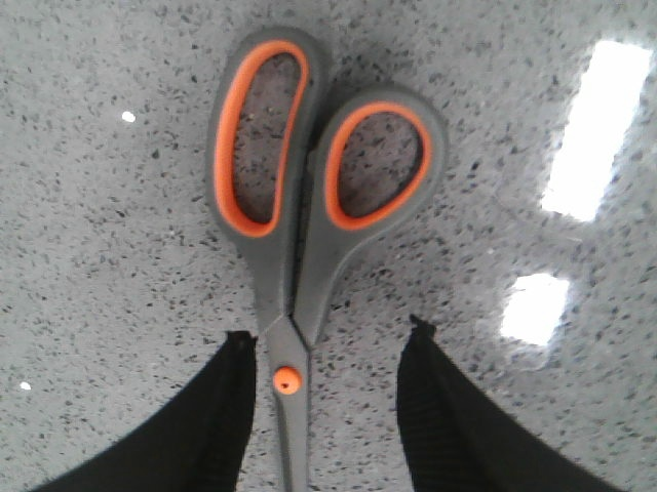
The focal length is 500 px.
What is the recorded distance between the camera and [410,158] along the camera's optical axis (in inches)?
6.57

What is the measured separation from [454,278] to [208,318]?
3.71 inches

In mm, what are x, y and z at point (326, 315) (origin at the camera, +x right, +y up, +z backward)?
(-1, -32, -179)

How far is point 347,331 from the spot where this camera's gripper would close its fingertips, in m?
0.07

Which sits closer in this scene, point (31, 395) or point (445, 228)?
point (445, 228)

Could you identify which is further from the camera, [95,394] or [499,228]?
[95,394]

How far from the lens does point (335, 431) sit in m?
0.19

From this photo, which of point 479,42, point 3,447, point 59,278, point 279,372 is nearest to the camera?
point 479,42

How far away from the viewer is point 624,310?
16.0 cm

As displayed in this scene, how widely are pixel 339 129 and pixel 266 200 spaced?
4.1 cm

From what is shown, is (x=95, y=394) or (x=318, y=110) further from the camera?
(x=95, y=394)

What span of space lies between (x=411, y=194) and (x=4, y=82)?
0.16 m

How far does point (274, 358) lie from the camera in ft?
0.62

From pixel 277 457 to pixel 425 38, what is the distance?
16.4 centimetres

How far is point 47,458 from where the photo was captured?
0.23 m

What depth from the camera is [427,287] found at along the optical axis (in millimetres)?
173

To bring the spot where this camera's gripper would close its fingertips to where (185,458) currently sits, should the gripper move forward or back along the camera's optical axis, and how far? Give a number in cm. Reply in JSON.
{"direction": "back", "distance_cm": 5.0}

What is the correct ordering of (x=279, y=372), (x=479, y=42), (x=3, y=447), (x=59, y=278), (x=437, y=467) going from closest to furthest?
(x=437, y=467) < (x=479, y=42) < (x=279, y=372) < (x=59, y=278) < (x=3, y=447)

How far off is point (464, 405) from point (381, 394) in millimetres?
106

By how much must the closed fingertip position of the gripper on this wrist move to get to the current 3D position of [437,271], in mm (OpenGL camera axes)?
(37, 18, -55)

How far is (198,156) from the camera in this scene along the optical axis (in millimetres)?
184

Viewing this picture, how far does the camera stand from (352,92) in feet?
0.55

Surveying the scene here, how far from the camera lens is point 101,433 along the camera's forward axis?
22.0 centimetres

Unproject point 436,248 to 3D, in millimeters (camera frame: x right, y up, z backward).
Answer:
(36, -8, -170)

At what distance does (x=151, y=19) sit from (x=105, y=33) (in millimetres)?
19

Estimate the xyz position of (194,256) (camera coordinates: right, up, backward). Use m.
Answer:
(-0.051, -0.012, -0.193)

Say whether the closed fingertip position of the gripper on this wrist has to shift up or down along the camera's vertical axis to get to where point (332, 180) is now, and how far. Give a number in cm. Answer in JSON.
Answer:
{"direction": "up", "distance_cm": 4.8}
